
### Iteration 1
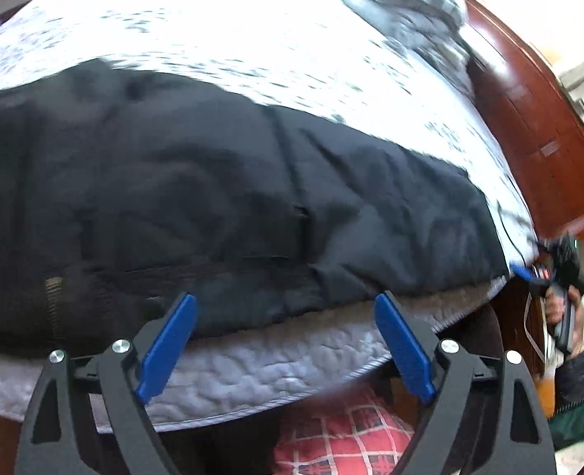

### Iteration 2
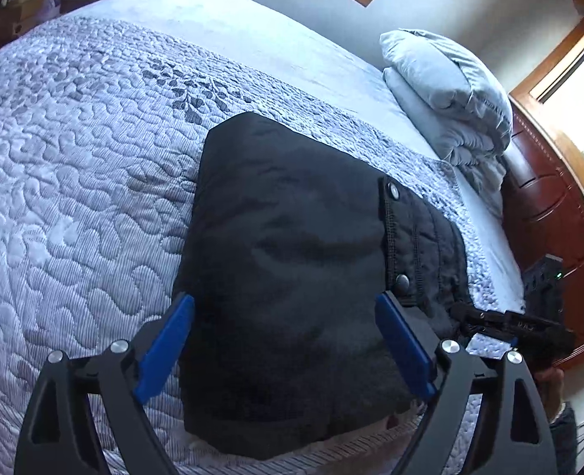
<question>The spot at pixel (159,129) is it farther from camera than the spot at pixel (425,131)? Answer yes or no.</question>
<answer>No.</answer>
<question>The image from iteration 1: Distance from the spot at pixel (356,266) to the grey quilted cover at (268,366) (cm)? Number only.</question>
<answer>10.2</answer>
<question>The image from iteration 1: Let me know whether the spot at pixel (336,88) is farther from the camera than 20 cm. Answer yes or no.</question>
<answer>Yes.</answer>
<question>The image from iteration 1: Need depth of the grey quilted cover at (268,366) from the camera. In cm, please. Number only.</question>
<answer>17.8</answer>
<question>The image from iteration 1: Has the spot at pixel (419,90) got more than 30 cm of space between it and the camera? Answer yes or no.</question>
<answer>Yes.</answer>
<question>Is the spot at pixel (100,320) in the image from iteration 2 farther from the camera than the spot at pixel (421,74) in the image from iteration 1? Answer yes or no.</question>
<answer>No.</answer>
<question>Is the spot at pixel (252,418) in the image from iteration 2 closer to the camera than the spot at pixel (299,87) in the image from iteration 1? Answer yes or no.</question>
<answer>Yes.</answer>
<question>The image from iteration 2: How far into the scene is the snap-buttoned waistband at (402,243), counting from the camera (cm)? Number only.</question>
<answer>21.8</answer>
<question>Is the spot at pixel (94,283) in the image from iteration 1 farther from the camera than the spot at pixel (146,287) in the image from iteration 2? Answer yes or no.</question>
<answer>No.</answer>
